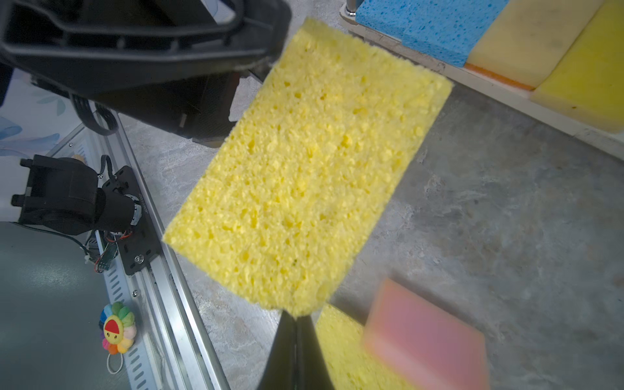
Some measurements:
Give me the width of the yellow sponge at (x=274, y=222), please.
7.1 centimeters.
